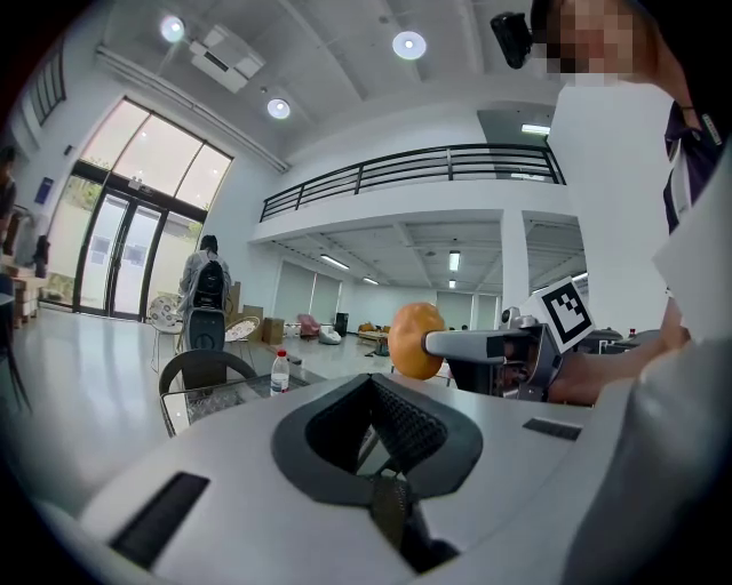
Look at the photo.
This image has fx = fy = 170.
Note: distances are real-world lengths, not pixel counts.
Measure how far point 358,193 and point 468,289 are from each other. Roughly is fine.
Around 17 feet.
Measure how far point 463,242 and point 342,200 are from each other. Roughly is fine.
Around 8 feet.
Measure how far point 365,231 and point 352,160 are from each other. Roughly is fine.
Around 5 feet.
